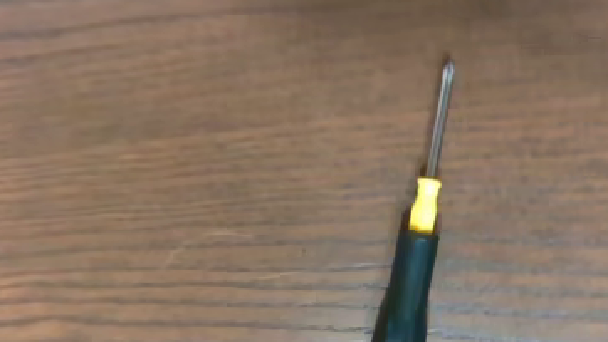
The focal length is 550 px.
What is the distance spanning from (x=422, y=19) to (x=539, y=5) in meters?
0.05

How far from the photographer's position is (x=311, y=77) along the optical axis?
10.28 inches

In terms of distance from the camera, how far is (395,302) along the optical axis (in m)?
0.23

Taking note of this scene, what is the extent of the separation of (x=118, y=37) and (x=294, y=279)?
15.1cm

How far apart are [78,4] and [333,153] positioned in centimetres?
15.5

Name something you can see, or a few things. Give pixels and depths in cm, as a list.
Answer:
- screwdriver (408, 277): 23.3 cm

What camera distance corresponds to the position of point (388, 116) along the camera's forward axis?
0.826 ft

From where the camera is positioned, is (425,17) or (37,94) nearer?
(425,17)

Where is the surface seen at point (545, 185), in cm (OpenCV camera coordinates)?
(10.6, 0.6, 23.4)

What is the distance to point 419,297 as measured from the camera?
233mm

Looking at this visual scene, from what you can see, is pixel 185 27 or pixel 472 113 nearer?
pixel 472 113

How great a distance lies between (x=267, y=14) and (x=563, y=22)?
0.13 m

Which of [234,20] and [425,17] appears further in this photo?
[234,20]

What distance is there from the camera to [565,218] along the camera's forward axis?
0.23 meters

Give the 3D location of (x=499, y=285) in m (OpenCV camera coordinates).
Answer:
(0.089, 0.052, 0.238)

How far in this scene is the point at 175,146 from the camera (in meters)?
0.28

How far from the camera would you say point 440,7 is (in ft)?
0.81

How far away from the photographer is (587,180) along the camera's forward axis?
22.9cm
